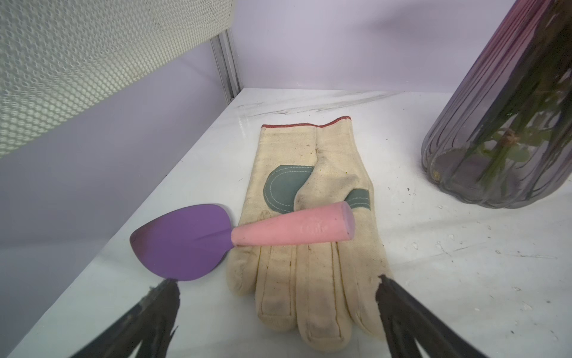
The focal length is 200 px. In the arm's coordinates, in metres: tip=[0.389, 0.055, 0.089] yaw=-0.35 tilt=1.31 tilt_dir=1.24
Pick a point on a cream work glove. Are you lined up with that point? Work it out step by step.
Cream work glove: at (314, 284)
Spot straight below the gripper: (292, 328)
Error right in the image ≈ 0.018 m
Error up in the image ≈ 0.025 m
Image right, in the arm's axes = (cos(yaw), sin(yaw)) = (cos(-0.35), sin(-0.35)) = (0.939, -0.343)
Image up, in the arm's axes = (-sin(yaw), cos(yaw)) = (0.343, 0.939)
Move = error right * image right + error up * image up = 0.018 * (0.939, -0.343) + 0.025 * (0.343, 0.939) = (0.025, 0.017) m
New position = tip + move = (0.389, 0.055) + (0.025, 0.017) = (0.414, 0.072) m
Distance to move = sqrt(0.025^2 + 0.017^2) = 0.030 m
Lined up (within 0.02 m)? 0.030 >= 0.02, so no
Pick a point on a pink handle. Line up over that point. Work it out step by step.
Pink handle: at (322, 224)
Spot straight below the gripper: (292, 328)
Error right in the image ≈ 0.026 m
Error up in the image ≈ 0.046 m
Image right, in the arm's axes = (cos(yaw), sin(yaw)) = (cos(-0.35), sin(-0.35)) = (0.939, -0.343)
Image up, in the arm's axes = (-sin(yaw), cos(yaw)) = (0.343, 0.939)
Move = error right * image right + error up * image up = 0.026 * (0.939, -0.343) + 0.046 * (0.343, 0.939) = (0.040, 0.034) m
New position = tip + move = (0.389, 0.055) + (0.040, 0.034) = (0.429, 0.089) m
Distance to move = sqrt(0.040^2 + 0.034^2) = 0.052 m
Lined up to begin with (within 0.02 m)? 0.052 >= 0.02, so no
